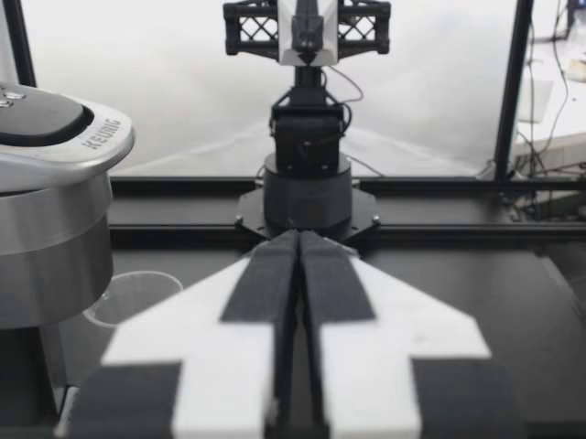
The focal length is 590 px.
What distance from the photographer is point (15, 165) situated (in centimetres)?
26.8

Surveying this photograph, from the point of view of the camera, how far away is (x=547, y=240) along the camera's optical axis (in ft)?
2.616

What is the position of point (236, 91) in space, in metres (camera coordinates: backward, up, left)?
(-0.933, 0.199, 0.119)

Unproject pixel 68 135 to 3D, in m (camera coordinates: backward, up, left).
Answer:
(-0.302, 0.042, 0.126)

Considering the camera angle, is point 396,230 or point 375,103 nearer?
point 396,230

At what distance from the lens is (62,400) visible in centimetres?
49.2

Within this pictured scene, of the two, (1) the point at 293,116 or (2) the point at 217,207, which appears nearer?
(1) the point at 293,116

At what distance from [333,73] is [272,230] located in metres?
0.314

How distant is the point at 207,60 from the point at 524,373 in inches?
25.33

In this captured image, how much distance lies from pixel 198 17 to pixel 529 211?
592 mm

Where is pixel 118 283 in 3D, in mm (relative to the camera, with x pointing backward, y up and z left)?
(-587, -67, 193)

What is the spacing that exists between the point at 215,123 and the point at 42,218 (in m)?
0.684

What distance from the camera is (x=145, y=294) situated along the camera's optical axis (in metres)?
0.602

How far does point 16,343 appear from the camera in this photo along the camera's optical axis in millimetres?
410

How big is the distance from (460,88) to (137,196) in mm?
534

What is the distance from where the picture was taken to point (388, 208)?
873 millimetres

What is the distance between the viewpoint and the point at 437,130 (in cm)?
96.3

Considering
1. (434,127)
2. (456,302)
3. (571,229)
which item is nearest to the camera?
(456,302)

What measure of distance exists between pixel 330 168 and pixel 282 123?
0.315ft

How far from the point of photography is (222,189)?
924 mm

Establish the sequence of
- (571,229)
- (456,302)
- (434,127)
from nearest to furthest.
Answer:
1. (456,302)
2. (571,229)
3. (434,127)

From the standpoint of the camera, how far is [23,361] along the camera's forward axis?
1.388 ft

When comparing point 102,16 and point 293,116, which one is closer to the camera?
point 293,116
